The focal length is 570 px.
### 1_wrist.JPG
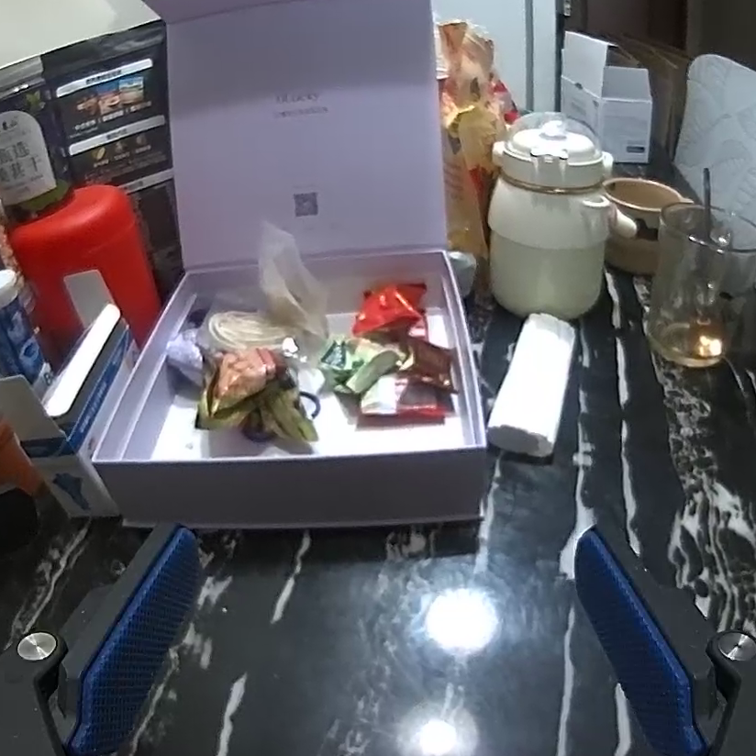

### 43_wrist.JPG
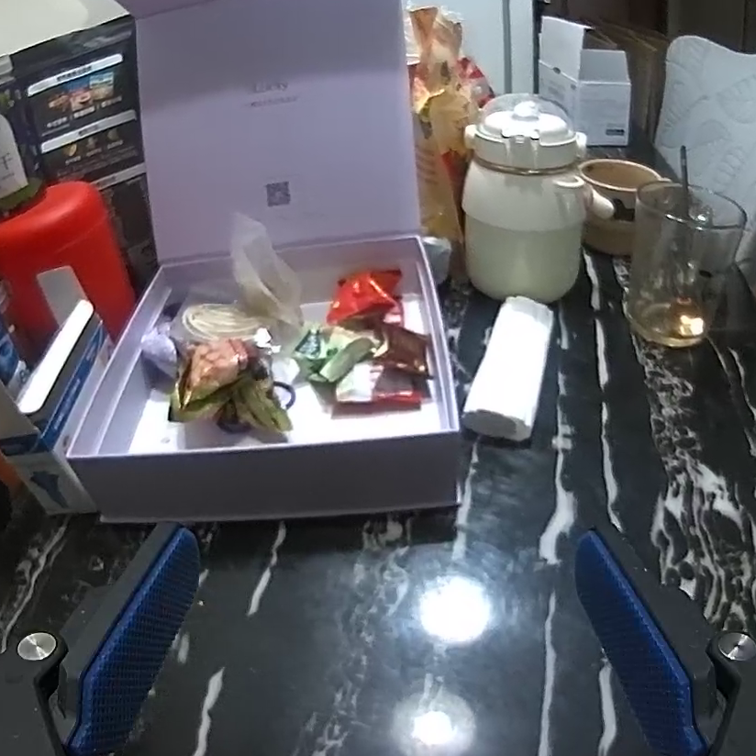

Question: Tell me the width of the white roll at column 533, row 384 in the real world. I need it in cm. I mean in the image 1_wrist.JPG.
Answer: 4.4 cm

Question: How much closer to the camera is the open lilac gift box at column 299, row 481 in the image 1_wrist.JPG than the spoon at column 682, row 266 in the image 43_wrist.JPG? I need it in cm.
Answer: 6.4 cm

